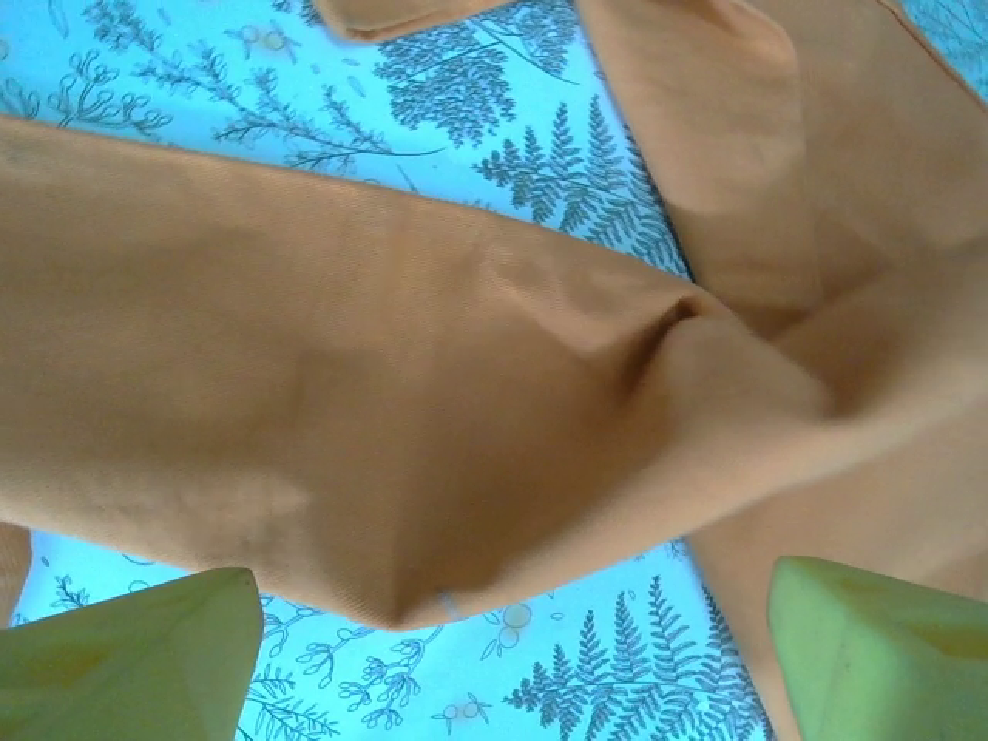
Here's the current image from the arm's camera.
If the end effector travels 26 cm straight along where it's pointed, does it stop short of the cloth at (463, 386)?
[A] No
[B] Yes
[A]
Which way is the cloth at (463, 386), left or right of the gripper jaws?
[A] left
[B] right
[A]
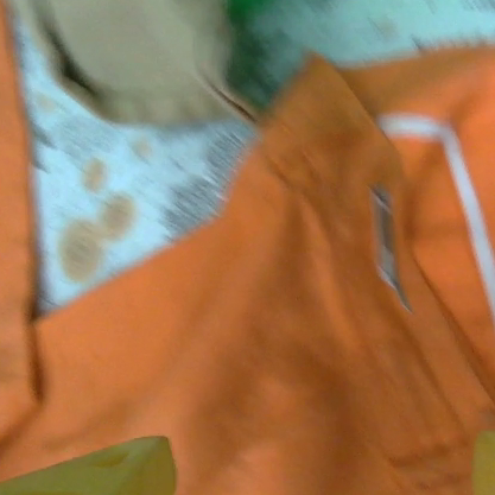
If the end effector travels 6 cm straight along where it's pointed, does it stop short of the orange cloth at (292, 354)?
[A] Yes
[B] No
[A]
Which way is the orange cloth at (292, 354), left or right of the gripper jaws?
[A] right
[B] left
[B]
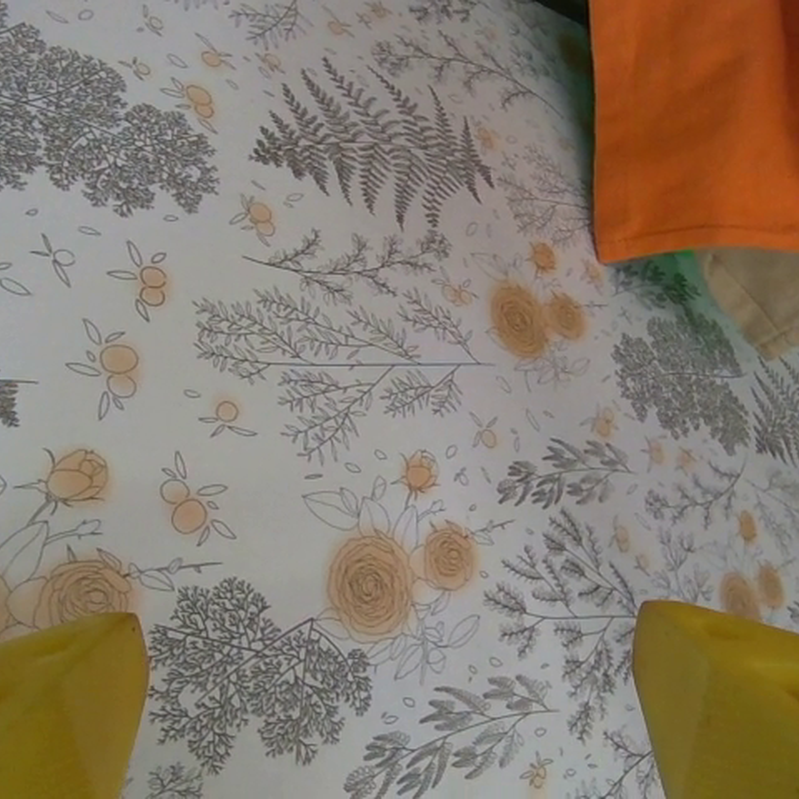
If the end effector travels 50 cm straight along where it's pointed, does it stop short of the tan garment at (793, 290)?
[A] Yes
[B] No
[B]
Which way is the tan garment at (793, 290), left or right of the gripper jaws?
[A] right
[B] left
[A]
